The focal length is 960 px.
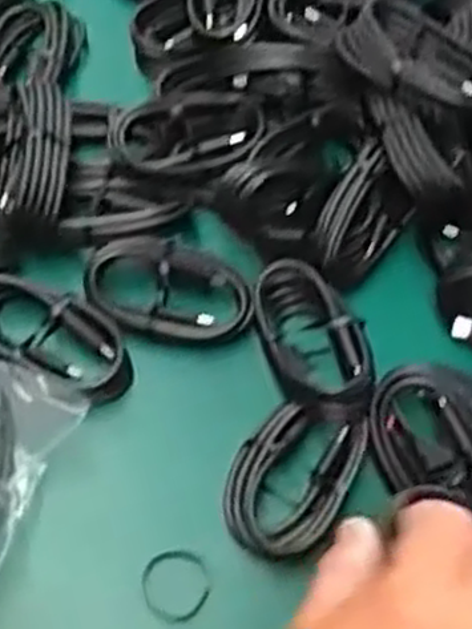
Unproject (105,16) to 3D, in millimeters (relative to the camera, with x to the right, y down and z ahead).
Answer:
(-78, -178, 563)

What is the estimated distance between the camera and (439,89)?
412mm

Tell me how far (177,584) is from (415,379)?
122 mm

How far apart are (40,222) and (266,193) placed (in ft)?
0.361

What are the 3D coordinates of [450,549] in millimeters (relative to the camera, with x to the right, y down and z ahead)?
(66, 73, 307)

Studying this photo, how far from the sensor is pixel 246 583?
0.391m

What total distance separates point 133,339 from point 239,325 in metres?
0.047

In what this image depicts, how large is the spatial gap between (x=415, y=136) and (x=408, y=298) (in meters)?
0.077

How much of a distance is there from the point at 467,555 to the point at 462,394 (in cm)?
8.9

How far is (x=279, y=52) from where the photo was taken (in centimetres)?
44.2

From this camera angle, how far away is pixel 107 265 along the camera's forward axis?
0.435 metres

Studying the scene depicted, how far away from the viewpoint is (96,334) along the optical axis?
417 mm

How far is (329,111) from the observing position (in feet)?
1.490

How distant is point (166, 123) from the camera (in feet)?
1.549

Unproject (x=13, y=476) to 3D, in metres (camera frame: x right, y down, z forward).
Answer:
(-0.087, 0.063, 0.381)

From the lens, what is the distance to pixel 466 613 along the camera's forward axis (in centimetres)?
29.0

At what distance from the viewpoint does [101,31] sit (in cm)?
56.1

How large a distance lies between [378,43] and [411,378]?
15.2 centimetres
